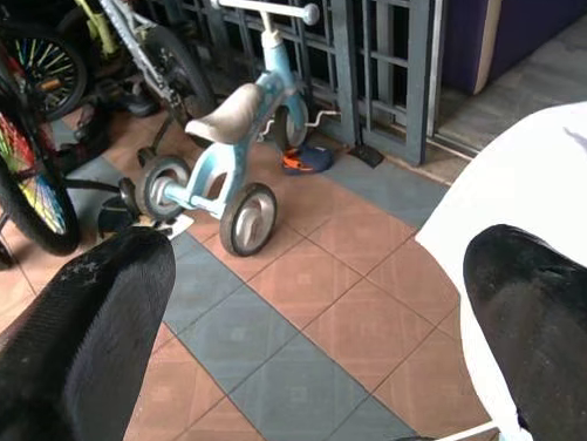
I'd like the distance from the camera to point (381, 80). 120.0 cm.
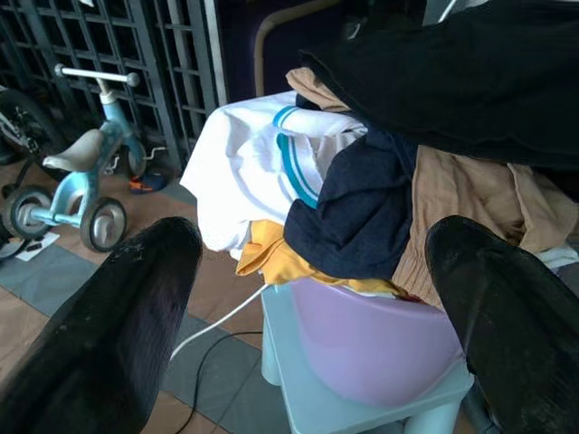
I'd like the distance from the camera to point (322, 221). 29.9 cm.
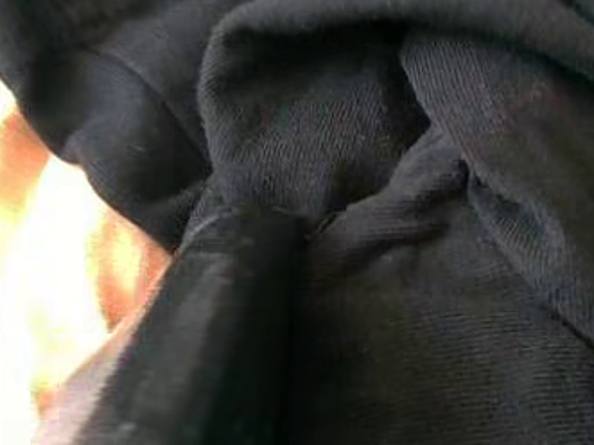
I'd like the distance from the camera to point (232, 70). 11.1 cm.
